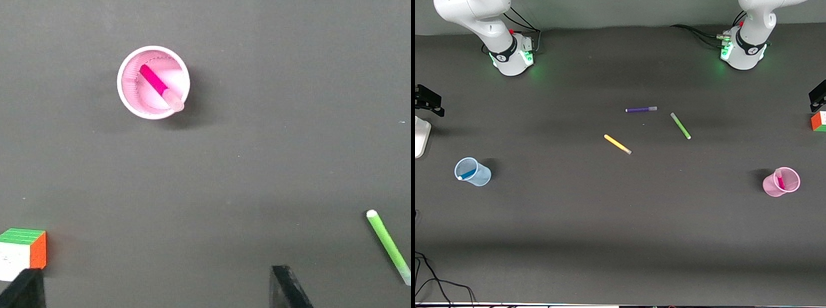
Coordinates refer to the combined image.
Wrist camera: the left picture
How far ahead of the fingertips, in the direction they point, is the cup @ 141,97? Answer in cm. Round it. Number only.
38
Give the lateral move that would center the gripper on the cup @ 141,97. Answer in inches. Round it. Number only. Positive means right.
-2
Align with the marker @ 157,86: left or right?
left
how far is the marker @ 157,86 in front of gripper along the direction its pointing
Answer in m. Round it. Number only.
0.34
